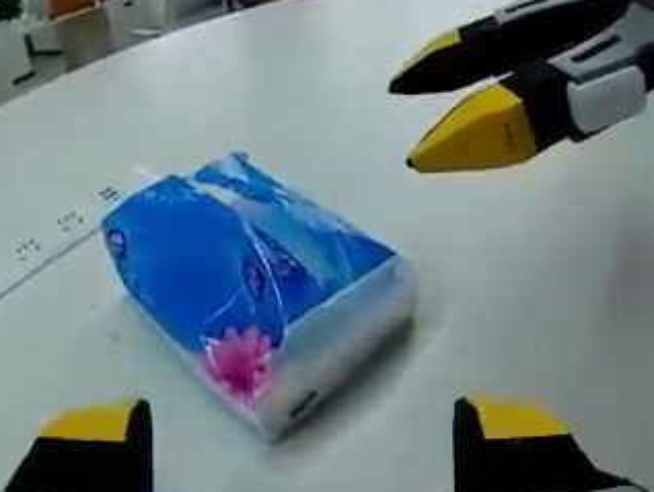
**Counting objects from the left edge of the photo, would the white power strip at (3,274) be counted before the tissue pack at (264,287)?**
yes

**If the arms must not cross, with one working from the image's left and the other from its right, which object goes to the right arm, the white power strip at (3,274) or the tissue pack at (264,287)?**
the tissue pack

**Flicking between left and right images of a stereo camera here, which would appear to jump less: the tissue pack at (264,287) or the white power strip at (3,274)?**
the white power strip

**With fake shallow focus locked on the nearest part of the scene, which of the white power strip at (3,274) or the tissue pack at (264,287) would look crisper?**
the tissue pack

